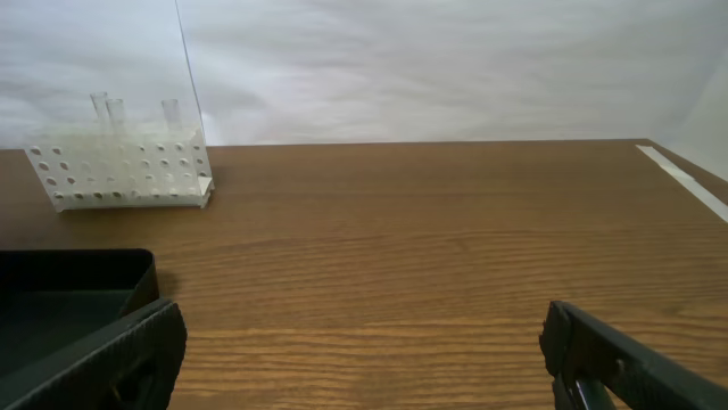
Guess how far the spot at pixel column 193, row 175 is from the lens. [centimetres]
=> about 44.5 cm
Could you work out the distance between the rack @ column 120, row 171 and the white wall @ column 456, row 68 in centimetres?
=> about 48.8 cm
Tell me the distance from the viewpoint to the white wall @ column 456, row 68. [centimetres]
=> about 58.0 cm
how far is it the spot at pixel column 439, row 346 to the spot at pixel column 393, row 387
[centimetres]
=> about 5.2 cm
How far back from the lens is the spot at pixel column 341, row 327 in centimetres?
=> about 30.8 cm
What is the depth value of the rack @ column 120, row 171 in centimetres?
=> about 43.7 cm
Let me know whether the spot at pixel column 439, row 346 is farther from the camera than 50 cm.
=> no
I'd like the distance from the camera to the spot at pixel column 168, row 35. [centimetres]
=> about 52.6 cm
